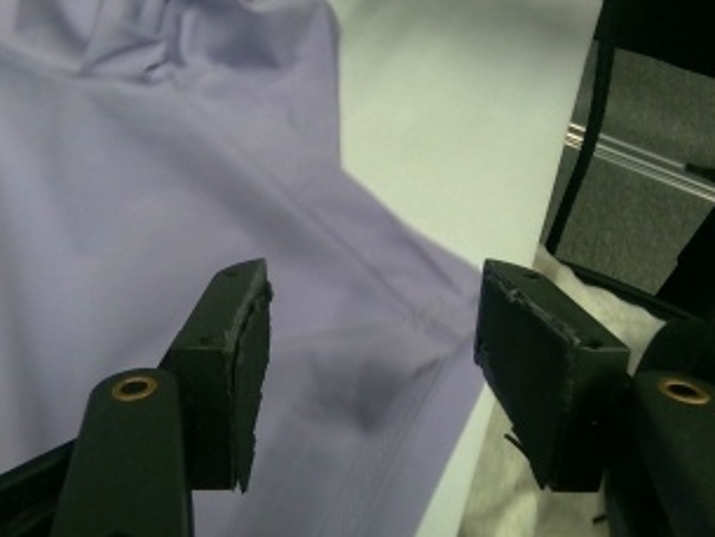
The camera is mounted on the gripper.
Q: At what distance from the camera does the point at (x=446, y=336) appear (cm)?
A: about 19.0 cm
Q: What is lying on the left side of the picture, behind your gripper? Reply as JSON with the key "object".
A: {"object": "lilac fabric"}
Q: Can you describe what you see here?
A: My two dark gripper fingers are open over a piece of lilac fabric spread on a pale surface, with grey carpet visible at the upper right.
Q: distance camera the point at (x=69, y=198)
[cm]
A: about 19.8 cm
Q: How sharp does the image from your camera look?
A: The image is rather soft and grainy, with little fine detail.
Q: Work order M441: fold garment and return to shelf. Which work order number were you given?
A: The work order number is M441.
